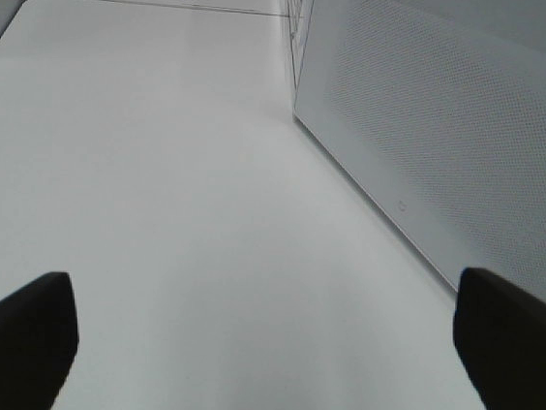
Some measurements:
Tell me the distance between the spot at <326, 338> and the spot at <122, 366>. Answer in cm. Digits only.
15.6
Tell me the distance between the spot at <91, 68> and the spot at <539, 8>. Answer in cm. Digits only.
49.8
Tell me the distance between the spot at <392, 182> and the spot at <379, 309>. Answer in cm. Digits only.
11.6
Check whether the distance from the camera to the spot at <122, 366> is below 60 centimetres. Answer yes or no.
yes
